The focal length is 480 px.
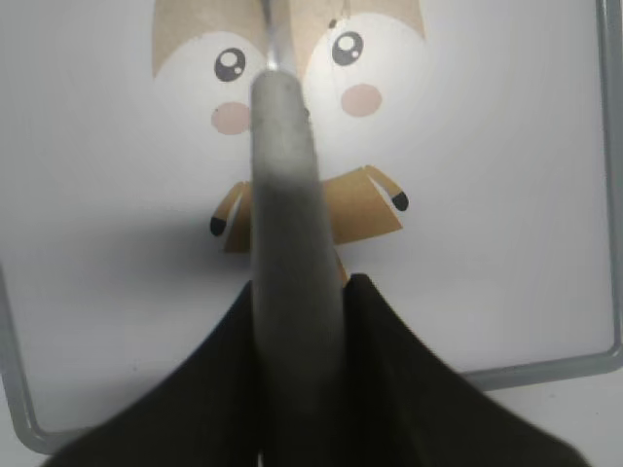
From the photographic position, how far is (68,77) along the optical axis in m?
0.155

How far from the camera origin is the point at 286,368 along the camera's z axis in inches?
3.39

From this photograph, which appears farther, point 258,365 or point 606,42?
point 606,42

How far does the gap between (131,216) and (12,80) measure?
0.057 meters

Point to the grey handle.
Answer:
(293,195)

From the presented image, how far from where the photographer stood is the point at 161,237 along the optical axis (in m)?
0.162

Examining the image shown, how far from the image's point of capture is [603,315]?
0.169 metres

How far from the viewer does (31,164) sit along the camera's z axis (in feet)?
0.522

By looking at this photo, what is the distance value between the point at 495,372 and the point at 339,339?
0.354 ft

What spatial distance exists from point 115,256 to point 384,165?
0.096 meters

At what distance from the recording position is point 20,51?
15.4 cm

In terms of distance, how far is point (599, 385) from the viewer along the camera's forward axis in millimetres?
175

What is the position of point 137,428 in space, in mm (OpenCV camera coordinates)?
(-23, 28, 62)

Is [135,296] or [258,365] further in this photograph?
[135,296]

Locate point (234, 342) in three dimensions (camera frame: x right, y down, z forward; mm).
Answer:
(-14, 23, 87)

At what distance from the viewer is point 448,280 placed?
16.6cm

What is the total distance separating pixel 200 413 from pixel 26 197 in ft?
0.422
